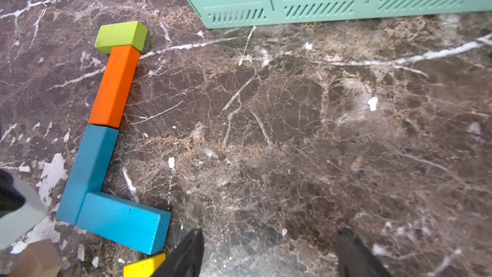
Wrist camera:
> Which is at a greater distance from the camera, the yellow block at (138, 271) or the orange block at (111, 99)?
orange block
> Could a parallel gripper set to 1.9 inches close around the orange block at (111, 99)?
yep
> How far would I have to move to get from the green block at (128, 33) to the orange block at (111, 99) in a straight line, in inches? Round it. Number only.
3
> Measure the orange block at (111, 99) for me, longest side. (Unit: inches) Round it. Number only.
4
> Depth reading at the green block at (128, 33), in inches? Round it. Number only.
9
